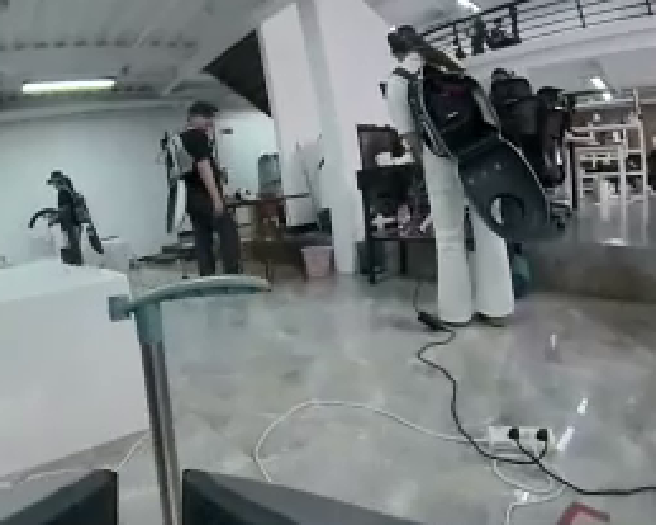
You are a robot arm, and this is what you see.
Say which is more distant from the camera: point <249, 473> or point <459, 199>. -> The more distant is point <459, 199>.
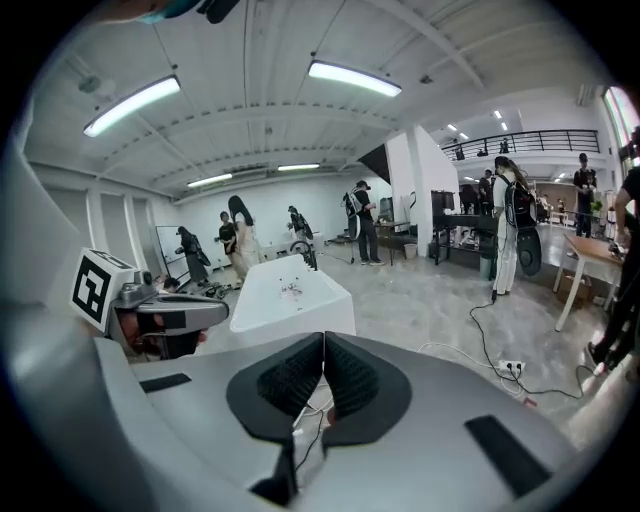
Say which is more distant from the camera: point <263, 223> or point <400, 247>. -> The more distant is point <263, 223>.
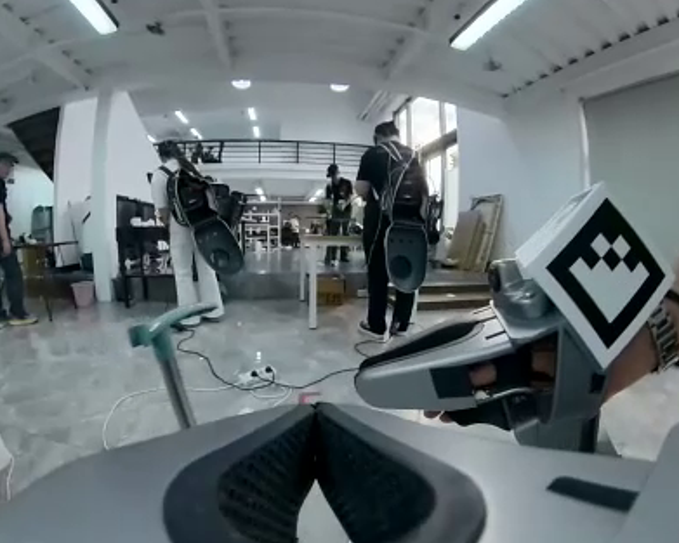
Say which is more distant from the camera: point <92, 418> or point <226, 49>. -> The more distant is point <226, 49>.
